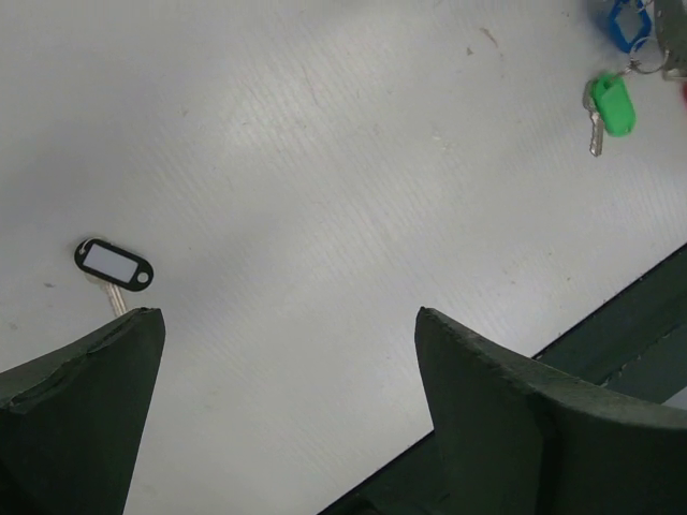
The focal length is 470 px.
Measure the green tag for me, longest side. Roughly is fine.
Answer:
~5 centimetres.
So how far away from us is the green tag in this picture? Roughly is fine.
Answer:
~32 centimetres.
